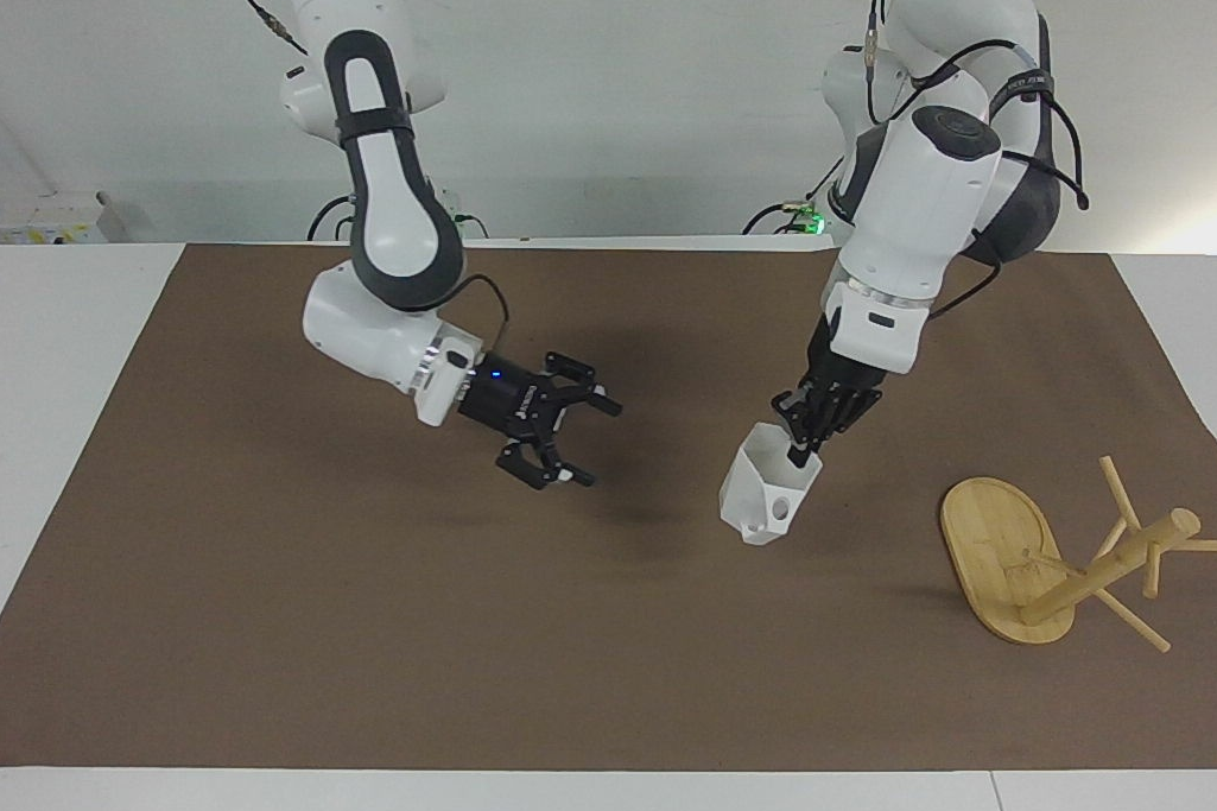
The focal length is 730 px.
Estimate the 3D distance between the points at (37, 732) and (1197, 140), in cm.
254.9
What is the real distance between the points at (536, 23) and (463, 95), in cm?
24.9
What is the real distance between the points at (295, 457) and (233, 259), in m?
0.42
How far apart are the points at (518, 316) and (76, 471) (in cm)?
63.2
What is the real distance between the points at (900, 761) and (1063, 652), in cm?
24.8
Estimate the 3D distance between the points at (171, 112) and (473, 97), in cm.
69.9
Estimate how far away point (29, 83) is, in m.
1.62
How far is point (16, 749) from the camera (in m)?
0.77
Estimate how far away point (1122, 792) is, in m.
0.78
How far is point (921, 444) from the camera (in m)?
1.02
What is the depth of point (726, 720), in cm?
80.7
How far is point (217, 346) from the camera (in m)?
1.10
